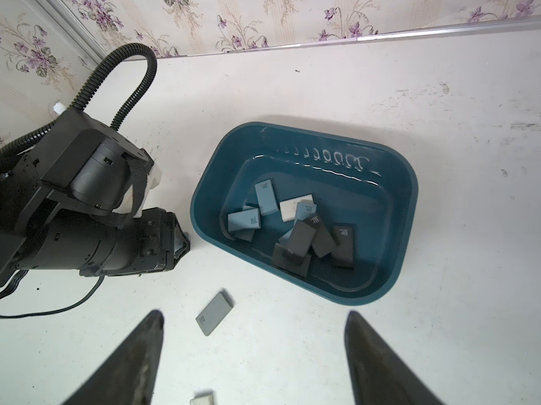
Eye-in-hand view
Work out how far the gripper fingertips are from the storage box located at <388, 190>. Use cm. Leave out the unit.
28.1
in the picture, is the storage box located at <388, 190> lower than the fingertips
no
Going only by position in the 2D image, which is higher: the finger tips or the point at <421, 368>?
the finger tips
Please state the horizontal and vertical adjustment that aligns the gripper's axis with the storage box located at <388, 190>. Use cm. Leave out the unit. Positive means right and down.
[16.9, 6.4]
